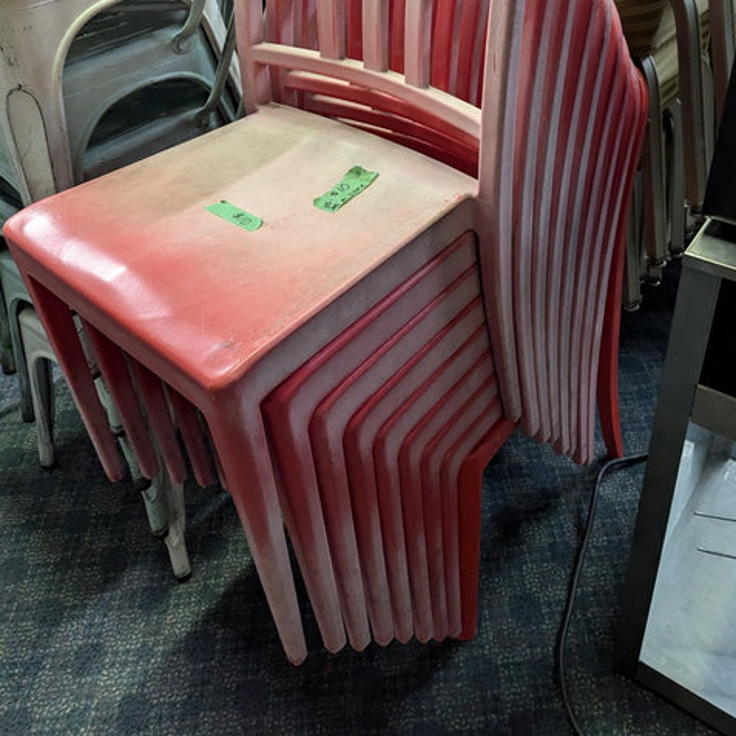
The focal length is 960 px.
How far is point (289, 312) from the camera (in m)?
0.97
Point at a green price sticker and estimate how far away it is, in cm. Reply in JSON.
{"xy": [346, 189], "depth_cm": 113.9}
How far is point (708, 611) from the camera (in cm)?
133.3
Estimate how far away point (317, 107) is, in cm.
136.7
